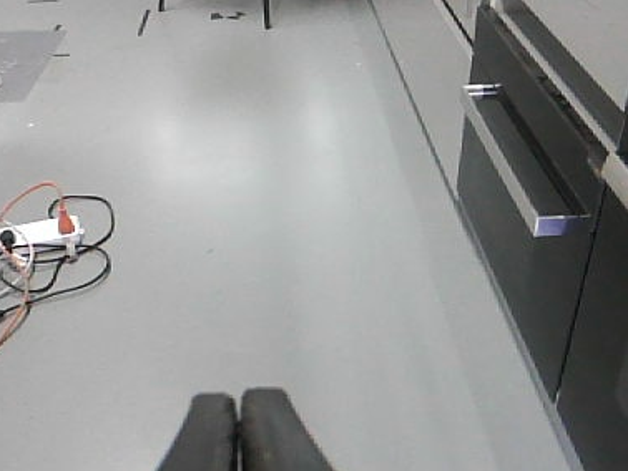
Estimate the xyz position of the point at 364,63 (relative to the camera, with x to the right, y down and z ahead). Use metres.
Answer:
(0.156, -0.538, 2.603)

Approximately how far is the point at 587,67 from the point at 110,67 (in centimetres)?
189.2

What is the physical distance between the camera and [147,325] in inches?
60.01

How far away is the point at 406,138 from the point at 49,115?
1.010 m

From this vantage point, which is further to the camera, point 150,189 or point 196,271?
point 150,189

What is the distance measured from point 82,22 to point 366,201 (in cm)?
160.4

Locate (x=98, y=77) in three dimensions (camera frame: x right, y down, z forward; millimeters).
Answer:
(-676, -501, 2543)

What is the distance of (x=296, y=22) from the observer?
293.0 centimetres

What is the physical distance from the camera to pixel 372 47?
271.1 cm

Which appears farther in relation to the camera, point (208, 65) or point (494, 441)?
point (208, 65)

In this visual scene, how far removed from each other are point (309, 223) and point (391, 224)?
0.178 metres

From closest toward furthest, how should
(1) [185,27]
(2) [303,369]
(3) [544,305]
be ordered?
1. (3) [544,305]
2. (2) [303,369]
3. (1) [185,27]

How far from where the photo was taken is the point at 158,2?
10.298 ft

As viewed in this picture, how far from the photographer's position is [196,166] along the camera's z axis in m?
2.053

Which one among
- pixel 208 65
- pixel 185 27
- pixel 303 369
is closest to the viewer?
pixel 303 369

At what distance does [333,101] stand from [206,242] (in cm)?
77.8

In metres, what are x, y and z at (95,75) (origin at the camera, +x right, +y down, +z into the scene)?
(-0.691, -0.509, 2.557)

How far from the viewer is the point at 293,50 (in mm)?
2698

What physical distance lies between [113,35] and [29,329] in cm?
161.4

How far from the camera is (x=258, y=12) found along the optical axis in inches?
119.23

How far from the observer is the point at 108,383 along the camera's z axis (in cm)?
139.0

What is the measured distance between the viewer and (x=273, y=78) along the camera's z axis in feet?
8.251

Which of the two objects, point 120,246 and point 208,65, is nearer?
point 120,246
